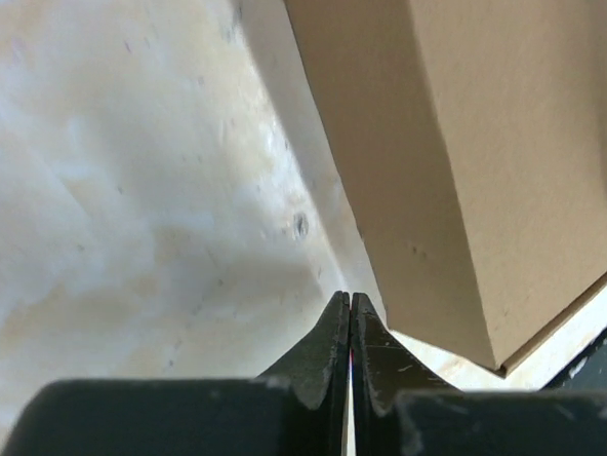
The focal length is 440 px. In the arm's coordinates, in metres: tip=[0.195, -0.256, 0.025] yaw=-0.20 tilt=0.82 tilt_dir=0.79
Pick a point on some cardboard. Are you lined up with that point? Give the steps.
Cardboard: pixel (480, 95)
Spot straight below the gripper: (328, 291)
Gap right in the picture ≈ 0.016 m
Gap up in the picture ≈ 0.064 m
Picture right, in the arm's axes = (cos(yaw), sin(yaw)) = (cos(-0.20), sin(-0.20)) = (0.980, -0.199)
Picture up, in the arm's axes = (-sin(yaw), cos(yaw)) = (0.199, 0.980)
Move = gap right * picture right + gap up * picture up = 0.016 * (0.980, -0.199) + 0.064 * (0.199, 0.980) = (0.028, 0.060) m
New position = tip + move = (0.195, -0.256) + (0.028, 0.060) = (0.223, -0.196) m
Distance to move = sqrt(0.028^2 + 0.060^2) = 0.066 m
Lined up (within 0.02 m)? 0.066 >= 0.02, so no
